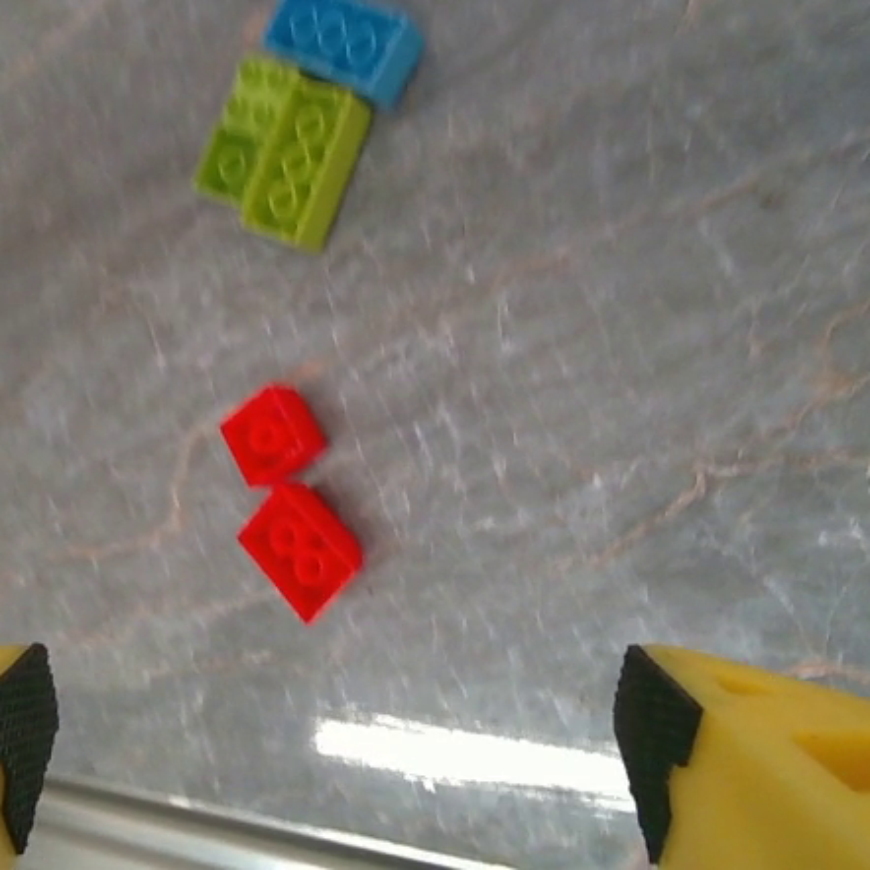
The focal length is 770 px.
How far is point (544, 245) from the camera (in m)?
0.29
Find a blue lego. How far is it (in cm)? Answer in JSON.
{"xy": [343, 38], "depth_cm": 31.1}
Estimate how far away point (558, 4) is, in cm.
29.0
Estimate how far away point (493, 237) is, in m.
0.30
